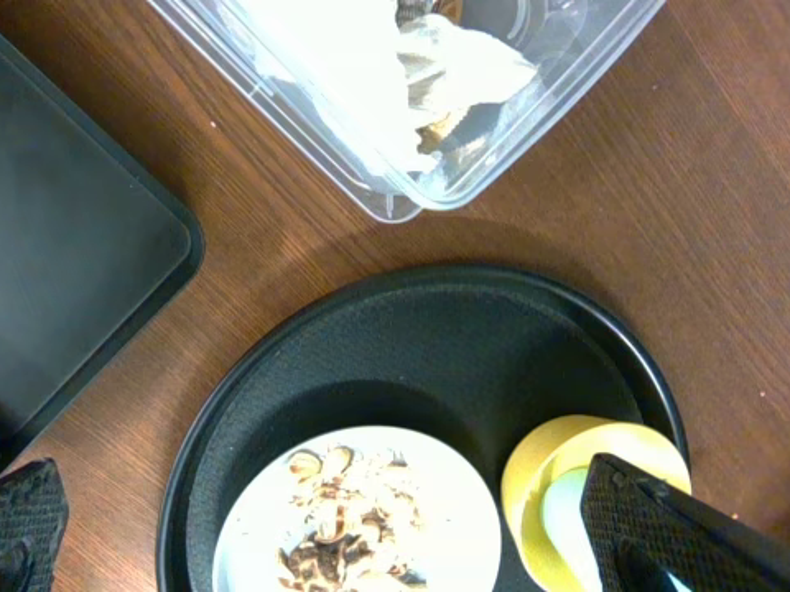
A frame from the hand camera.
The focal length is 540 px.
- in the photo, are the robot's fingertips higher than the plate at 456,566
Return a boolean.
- True.
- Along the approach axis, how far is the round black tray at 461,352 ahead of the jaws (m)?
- About 0.226 meters, forward only.
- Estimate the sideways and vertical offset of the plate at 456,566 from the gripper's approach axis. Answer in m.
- In the end effector's frame, pointing the fingers straight at the plate at 456,566 calls for a shift of 0.087 meters right and 0.255 meters down.
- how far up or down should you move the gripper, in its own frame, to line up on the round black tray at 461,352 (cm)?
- In the tool frame, the vertical correction needed to align with the round black tray at 461,352 is 11.3 centimeters down.
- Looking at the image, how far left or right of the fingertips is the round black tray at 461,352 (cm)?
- It comes to 8.6 centimeters right.
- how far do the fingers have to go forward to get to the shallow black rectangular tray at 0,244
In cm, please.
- About 20.3 centimeters along the axis.
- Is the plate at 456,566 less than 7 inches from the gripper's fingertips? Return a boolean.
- false
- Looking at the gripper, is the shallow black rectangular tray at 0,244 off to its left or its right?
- It's left for the shallow black rectangular tray at 0,244.
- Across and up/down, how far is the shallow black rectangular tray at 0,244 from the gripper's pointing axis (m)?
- To line the gripper up with the shallow black rectangular tray at 0,244 in its own frame, it should move 0.181 meters left and 0.030 meters down.
